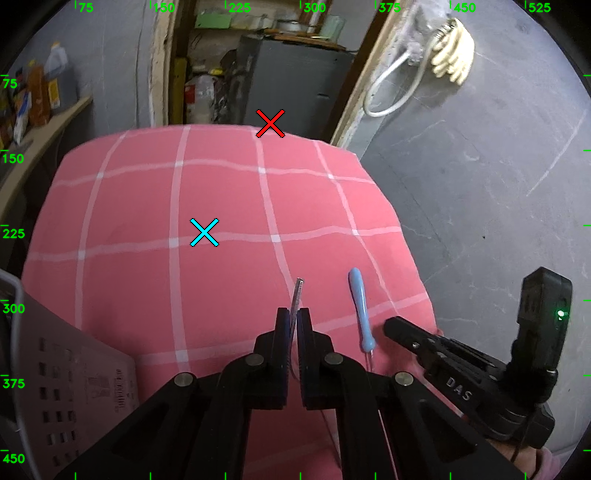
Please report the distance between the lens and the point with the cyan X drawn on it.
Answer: 21.1 cm
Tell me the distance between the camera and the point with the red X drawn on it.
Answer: 105.9 cm
